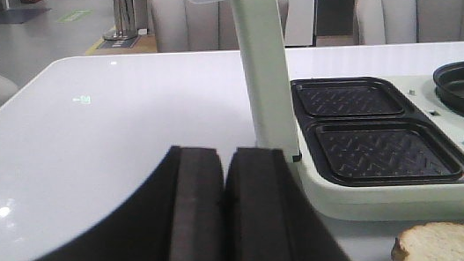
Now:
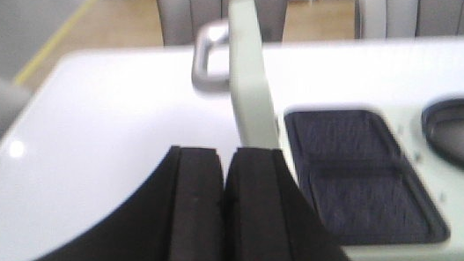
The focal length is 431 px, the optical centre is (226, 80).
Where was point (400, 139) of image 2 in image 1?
[412, 99]
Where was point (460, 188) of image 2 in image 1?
out of view
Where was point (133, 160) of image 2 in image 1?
[123, 141]
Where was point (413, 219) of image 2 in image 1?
[435, 163]
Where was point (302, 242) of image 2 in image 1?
on the gripper
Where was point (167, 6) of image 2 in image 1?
[165, 33]
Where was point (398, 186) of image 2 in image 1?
[414, 137]
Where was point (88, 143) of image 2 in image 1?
[75, 129]
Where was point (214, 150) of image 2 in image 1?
on the gripper
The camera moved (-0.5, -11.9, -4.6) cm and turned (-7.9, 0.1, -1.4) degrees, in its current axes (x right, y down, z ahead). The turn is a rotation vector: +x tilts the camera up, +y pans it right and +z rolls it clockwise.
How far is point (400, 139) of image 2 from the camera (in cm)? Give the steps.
Same point in image 1: (412, 99)
Lens distortion: small
With the camera's turn undone = (412, 99) rotated by (7.9, -0.1, 1.4) degrees = (412, 44)
Parallax in y = 44 - 139 = -95 px
Pixels from centre = 44 - 80 = -36 px
Depth = (focal length * move down - pixels from centre * move ahead) / parallax = (431 * (-11.9) - (-36) * (-4.6)) / (-95) = (-5128.9 - 165.6) / (-95) = -5294.5 / (-95) = 55.7 cm
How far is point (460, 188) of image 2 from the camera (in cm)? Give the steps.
Same point in image 1: out of view, so can't triangulate
Depth by eye ≈ 48.1 cm
